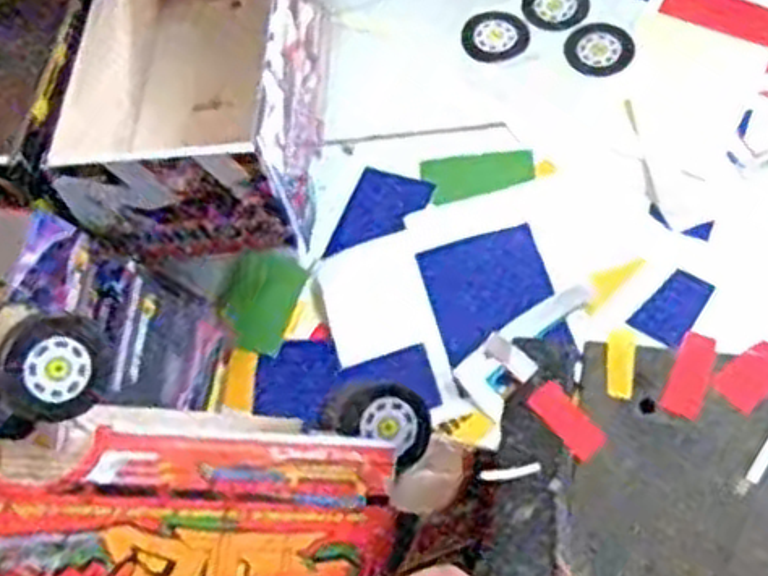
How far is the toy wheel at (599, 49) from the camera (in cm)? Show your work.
Opposite edges: (562, 48), (635, 48)
Physical size ≈ 6.1 cm
Size in the image = 635 − 562 = 73 px
Focal length ≈ 1060 px
Depth = focal length × physical size ÷ size in the image = 1060 × 6.1 ÷ 73 = 88.6 cm
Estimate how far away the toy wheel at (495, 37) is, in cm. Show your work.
Opposite edges: (460, 36), (530, 36)
Physical size ≈ 6.0 cm
Size in the image = 530 − 460 = 70 px
Depth = focal length × physical size ÷ size in the image = 1060 × 6.0 ÷ 70 = 90.9 cm
